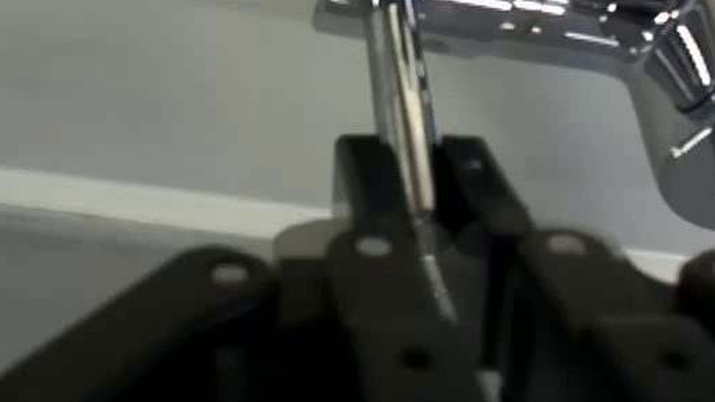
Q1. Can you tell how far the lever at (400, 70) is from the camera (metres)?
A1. 0.19 m

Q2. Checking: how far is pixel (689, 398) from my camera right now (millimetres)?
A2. 99 mm

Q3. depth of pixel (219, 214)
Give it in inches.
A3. 9 in

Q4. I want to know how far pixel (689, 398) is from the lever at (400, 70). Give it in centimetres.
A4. 10 cm

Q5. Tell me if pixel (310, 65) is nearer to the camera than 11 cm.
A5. no

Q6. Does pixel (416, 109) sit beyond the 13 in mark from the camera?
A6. no

